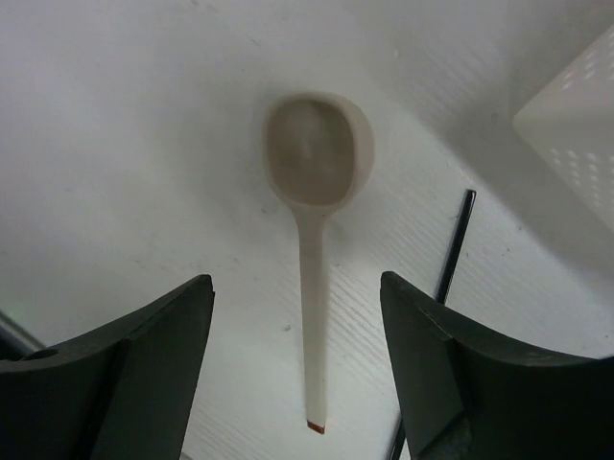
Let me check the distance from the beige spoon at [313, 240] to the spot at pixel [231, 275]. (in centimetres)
About 4.7 cm
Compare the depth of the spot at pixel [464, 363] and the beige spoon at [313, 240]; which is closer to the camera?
The spot at pixel [464, 363]
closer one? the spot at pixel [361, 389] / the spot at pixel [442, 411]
The spot at pixel [442, 411]
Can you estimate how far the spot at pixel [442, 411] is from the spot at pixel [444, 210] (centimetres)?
About 10.9 cm
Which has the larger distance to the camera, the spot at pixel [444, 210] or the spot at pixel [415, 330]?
The spot at pixel [444, 210]
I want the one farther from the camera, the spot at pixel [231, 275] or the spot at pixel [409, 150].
The spot at pixel [231, 275]
